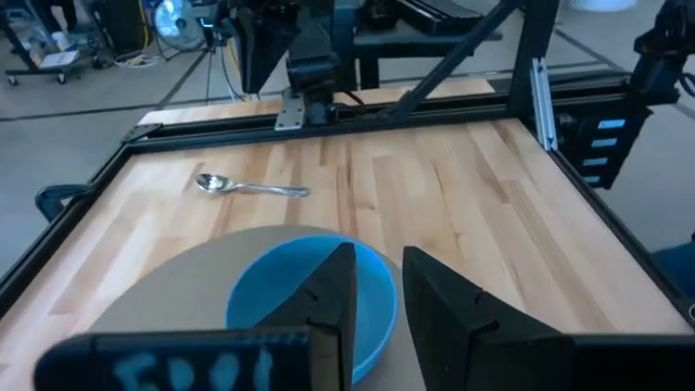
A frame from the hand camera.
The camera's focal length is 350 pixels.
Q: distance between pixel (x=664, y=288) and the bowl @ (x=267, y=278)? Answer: 405 millimetres
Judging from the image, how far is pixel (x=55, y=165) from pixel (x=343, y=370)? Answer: 3124 millimetres
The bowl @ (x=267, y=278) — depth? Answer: 351 millimetres
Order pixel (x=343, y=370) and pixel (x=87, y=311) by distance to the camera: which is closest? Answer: pixel (x=343, y=370)
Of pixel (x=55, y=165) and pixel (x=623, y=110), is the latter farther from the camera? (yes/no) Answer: no
